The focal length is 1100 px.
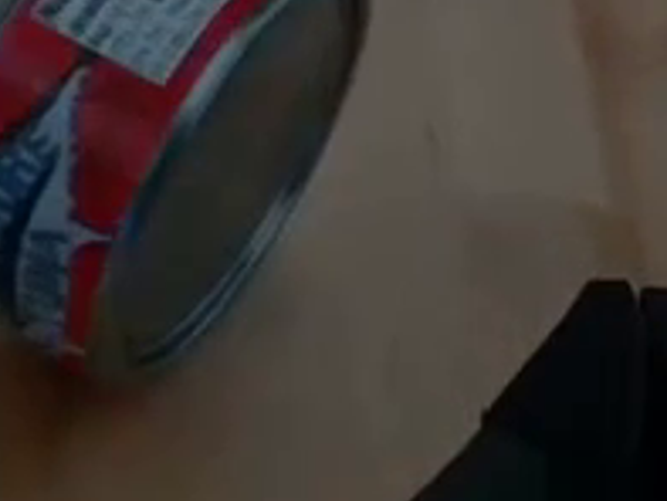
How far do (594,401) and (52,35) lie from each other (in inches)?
4.28

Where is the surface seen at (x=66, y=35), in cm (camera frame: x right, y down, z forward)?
(-3.6, -3.0, 16.0)

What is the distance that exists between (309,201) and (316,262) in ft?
0.059

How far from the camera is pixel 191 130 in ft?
0.525

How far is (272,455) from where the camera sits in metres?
0.209

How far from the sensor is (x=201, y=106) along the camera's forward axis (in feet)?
0.523

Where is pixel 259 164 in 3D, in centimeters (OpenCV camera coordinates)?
(-1.2, -1.6, 20.3)

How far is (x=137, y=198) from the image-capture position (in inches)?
6.32

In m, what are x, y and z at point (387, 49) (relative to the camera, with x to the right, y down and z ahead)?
(0.015, -0.054, 0.295)

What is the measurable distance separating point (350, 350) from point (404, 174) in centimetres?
5.5

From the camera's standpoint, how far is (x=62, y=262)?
166mm

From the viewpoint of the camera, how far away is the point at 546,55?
307 millimetres

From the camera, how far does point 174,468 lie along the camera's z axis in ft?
0.670

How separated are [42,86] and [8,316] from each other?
38 millimetres

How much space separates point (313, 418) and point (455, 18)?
0.141 meters

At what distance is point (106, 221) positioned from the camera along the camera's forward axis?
16.2 cm

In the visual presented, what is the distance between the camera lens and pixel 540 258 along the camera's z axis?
0.252 metres

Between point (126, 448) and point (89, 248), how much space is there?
0.179 ft
